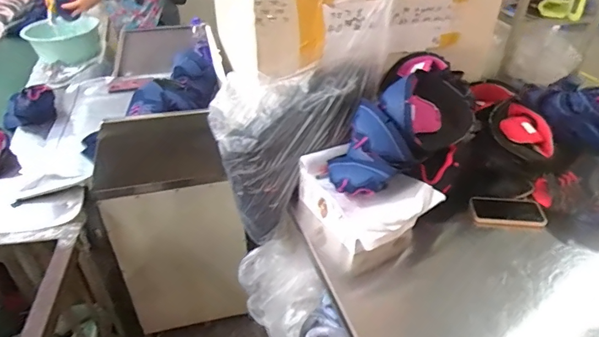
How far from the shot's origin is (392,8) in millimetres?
996

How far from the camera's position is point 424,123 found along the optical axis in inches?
37.49

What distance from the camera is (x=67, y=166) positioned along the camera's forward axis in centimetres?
123.9

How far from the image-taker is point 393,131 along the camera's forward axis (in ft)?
2.92

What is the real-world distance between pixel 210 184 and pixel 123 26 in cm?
97.1

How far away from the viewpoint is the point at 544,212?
1.02 metres

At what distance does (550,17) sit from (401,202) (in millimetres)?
881

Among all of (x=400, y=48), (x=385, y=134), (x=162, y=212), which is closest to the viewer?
(x=385, y=134)

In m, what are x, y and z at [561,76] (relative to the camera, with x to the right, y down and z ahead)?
(0.830, -0.292, 1.369)

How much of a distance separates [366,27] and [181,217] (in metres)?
0.76

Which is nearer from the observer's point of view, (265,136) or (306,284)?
(265,136)

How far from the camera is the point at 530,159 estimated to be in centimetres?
109.8

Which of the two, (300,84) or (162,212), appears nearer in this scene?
(300,84)

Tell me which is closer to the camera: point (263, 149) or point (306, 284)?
point (263, 149)

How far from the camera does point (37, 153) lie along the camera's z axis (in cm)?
135.8

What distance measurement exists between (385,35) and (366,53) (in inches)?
2.23

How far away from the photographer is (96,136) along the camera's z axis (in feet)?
3.67

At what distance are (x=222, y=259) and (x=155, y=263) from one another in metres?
0.21

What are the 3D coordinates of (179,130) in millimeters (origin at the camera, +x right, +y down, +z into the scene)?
(-312, -100, 1128)

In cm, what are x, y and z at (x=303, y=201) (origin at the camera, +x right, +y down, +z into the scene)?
(0.9, 8.1, 105.5)

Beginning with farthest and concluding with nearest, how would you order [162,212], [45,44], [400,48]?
[45,44] > [162,212] > [400,48]

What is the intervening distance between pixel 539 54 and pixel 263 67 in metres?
0.90

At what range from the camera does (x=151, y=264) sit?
1362 millimetres
